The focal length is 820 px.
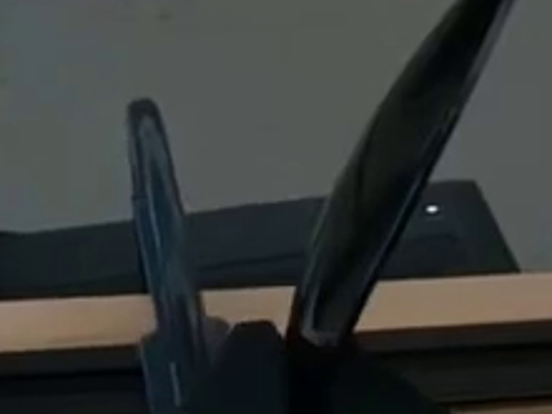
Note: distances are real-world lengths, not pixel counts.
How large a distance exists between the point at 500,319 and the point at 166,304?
100 mm

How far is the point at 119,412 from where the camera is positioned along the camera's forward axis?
0.218 meters

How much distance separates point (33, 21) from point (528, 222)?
0.877 meters

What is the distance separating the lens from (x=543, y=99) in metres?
1.404

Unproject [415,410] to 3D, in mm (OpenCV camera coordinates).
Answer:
(13, 20, 79)

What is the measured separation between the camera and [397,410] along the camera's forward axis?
0.078m

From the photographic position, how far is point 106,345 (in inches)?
8.96

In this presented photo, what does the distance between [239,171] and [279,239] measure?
2.008ft

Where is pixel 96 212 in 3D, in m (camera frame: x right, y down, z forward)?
(-0.270, 0.008, 1.207)

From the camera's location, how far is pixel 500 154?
52.74 inches

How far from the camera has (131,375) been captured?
0.732ft

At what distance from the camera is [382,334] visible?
0.235 meters

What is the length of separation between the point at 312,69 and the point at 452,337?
46.35 inches

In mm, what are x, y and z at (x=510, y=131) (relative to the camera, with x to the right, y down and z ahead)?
(383, -123, 1365)

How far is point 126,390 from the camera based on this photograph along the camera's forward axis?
8.70 inches

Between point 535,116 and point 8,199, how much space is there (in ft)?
2.835

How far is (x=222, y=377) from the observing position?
8.6 centimetres

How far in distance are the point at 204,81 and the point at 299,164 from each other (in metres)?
0.217
